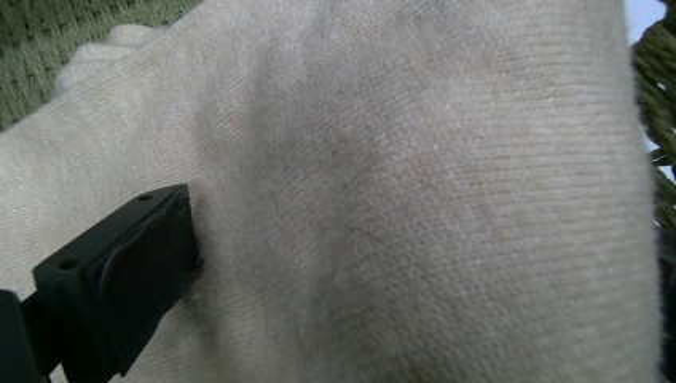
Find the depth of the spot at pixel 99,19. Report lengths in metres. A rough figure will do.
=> about 0.22 m
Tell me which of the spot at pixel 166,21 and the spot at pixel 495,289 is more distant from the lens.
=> the spot at pixel 166,21
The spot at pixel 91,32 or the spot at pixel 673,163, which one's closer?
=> the spot at pixel 673,163
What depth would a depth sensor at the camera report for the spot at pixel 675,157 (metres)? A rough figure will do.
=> about 0.10 m
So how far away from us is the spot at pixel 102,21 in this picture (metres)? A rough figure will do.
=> about 0.22 m
